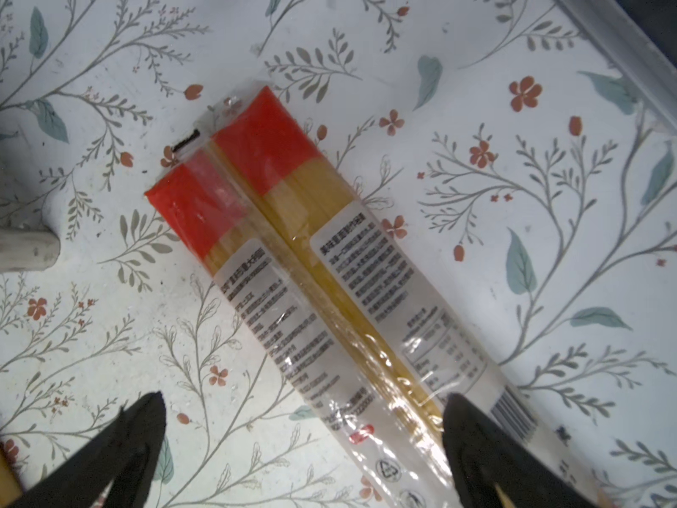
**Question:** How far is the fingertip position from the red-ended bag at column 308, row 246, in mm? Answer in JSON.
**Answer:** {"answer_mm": 64}

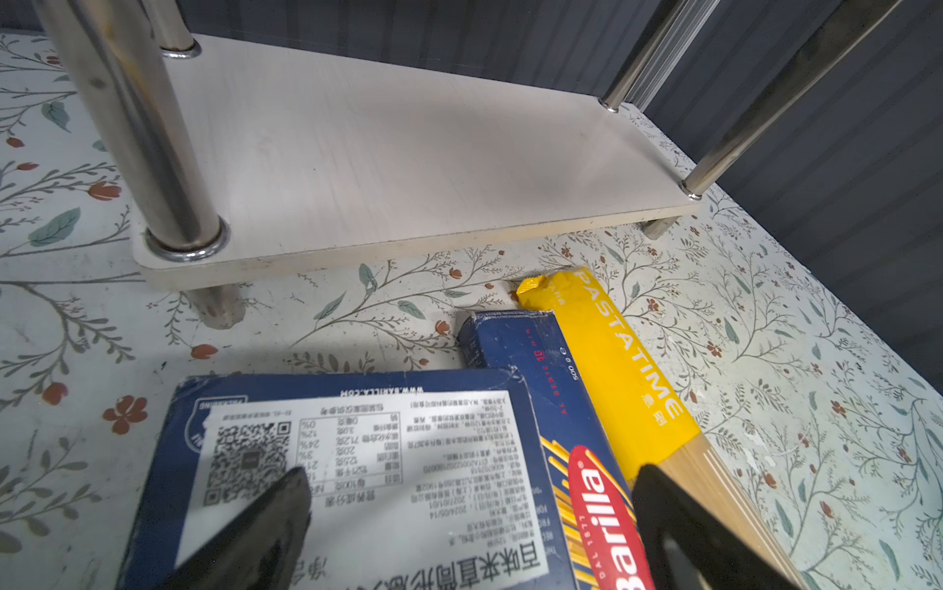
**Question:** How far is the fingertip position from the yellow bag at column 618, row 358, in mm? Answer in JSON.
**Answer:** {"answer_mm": 200}

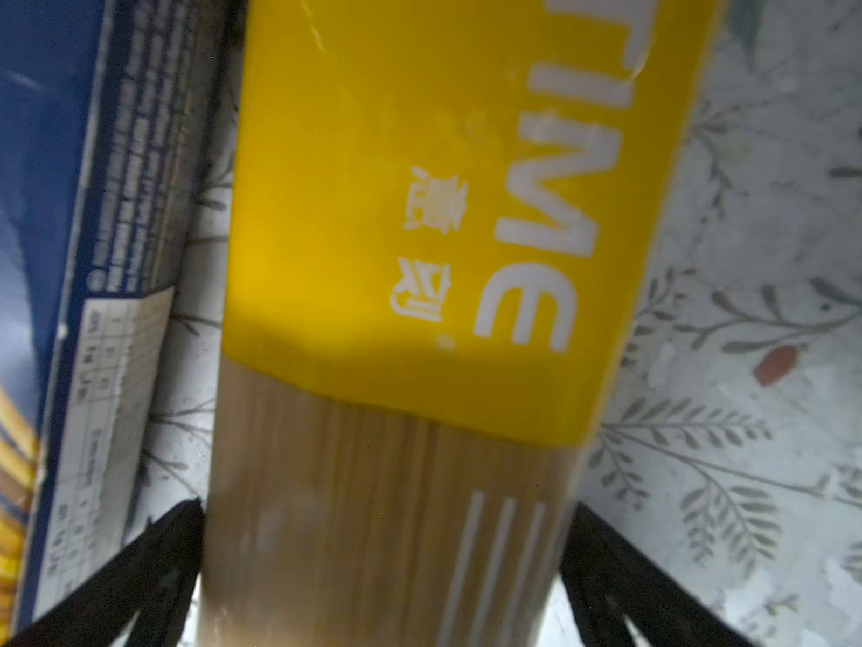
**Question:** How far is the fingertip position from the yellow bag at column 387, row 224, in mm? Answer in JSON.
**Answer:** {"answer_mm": 74}

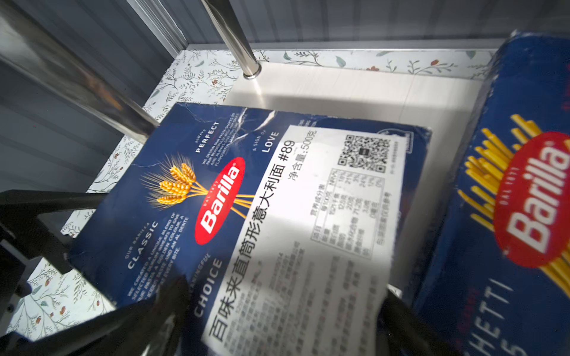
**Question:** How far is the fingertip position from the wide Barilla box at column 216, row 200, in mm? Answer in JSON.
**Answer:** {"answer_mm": 52}

